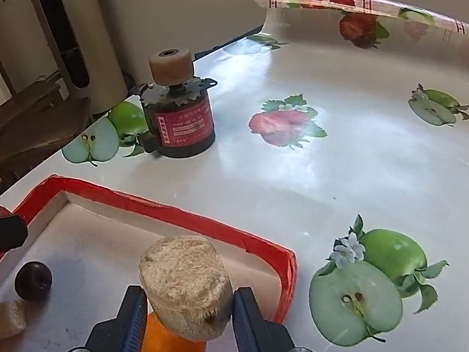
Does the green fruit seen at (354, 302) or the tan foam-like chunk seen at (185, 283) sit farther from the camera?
The green fruit

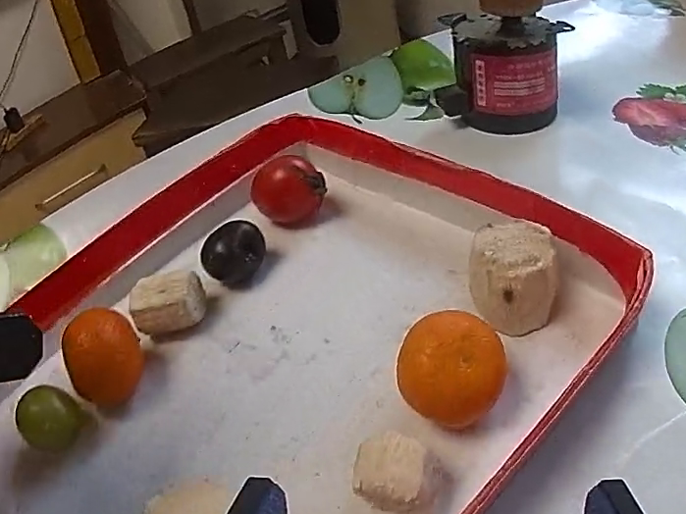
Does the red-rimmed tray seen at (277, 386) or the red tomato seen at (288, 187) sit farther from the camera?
The red tomato

